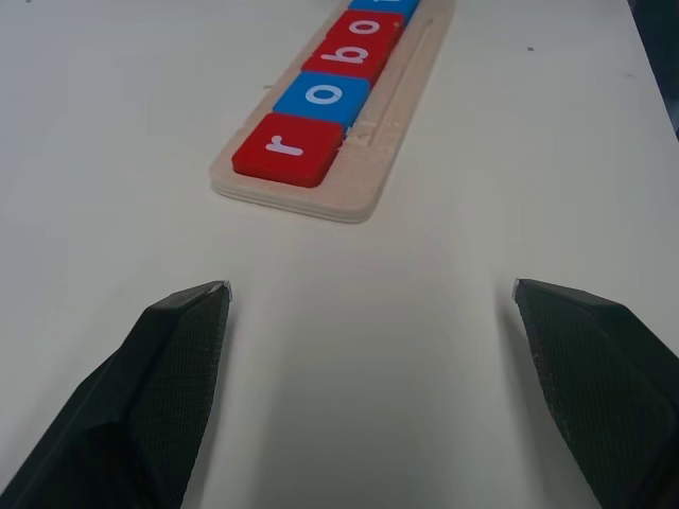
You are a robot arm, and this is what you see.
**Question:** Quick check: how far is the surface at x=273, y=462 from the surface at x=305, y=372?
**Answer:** Roughly 2.2 cm in a straight line.

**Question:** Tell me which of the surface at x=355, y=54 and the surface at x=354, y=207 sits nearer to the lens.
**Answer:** The surface at x=354, y=207, I think.

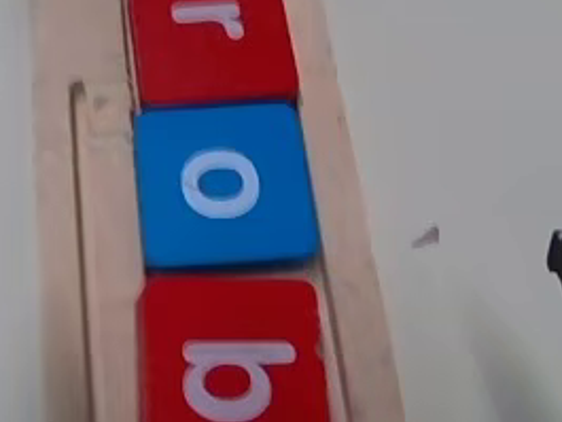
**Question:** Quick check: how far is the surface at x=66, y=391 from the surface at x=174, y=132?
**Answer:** Roughly 4.9 cm in a straight line.

